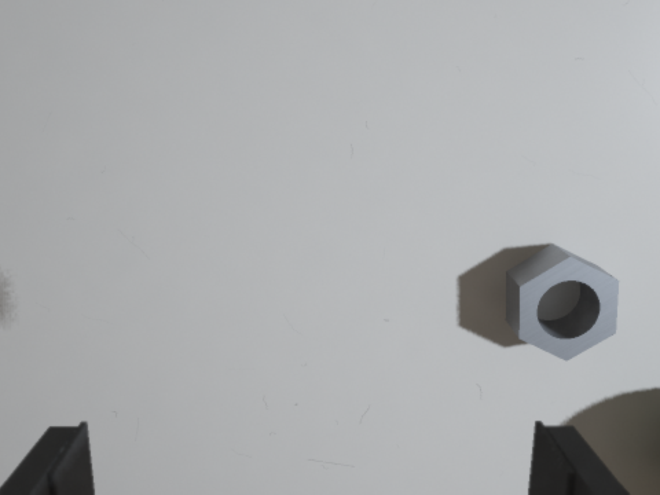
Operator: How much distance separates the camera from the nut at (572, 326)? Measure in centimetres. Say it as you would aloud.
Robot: twenty-three centimetres
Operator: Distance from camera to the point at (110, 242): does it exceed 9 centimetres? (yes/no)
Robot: yes
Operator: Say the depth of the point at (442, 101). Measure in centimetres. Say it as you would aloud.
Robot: twenty-two centimetres
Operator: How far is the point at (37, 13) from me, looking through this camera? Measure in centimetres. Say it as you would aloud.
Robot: twenty-one centimetres
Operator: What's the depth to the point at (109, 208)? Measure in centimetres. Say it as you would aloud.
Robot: twenty-three centimetres
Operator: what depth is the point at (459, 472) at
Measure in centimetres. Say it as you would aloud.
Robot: twenty-six centimetres
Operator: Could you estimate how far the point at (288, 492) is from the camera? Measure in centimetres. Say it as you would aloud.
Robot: twenty-six centimetres
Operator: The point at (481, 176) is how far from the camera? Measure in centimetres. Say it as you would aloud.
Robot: twenty-two centimetres
